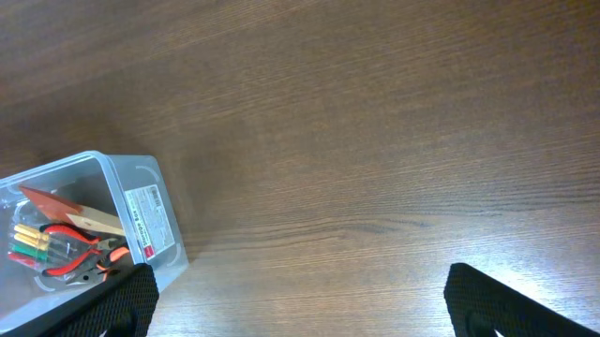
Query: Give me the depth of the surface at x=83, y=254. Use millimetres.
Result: about 429mm
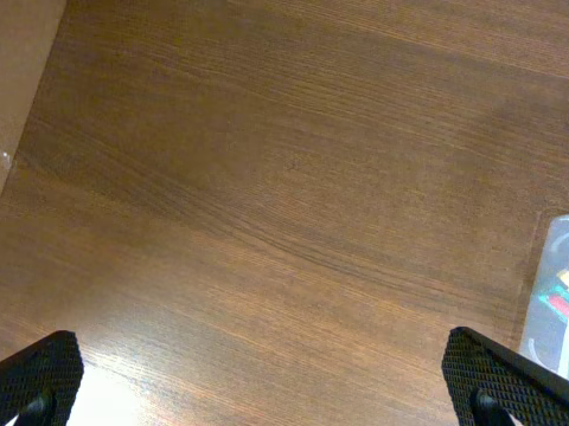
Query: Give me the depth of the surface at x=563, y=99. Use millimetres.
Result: about 409mm
